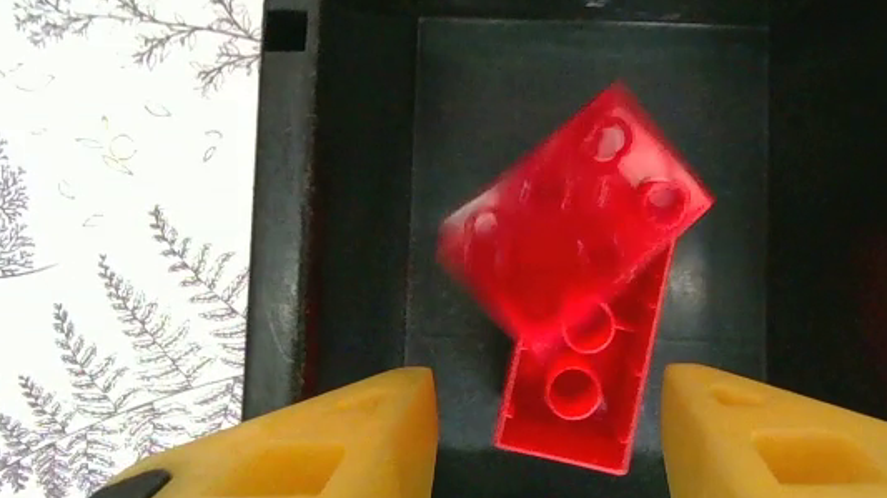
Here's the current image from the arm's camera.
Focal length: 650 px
the black rectangular plastic bin located at (298, 174) L/R of the fingertips ... left
Cam view up-or-down from the tool axis for the black rectangular plastic bin located at (298, 174) ... up
jaw alignment to the blurred red studded brick located at (573, 199) (mm; use signs: + is right and down) ... [6, -3]
the black rectangular plastic bin located at (298, 174) forward distance from tips along the gripper's axis (mm) ... 21
end effector approach offset of the blurred red studded brick located at (573, 199) (mm) ... 53
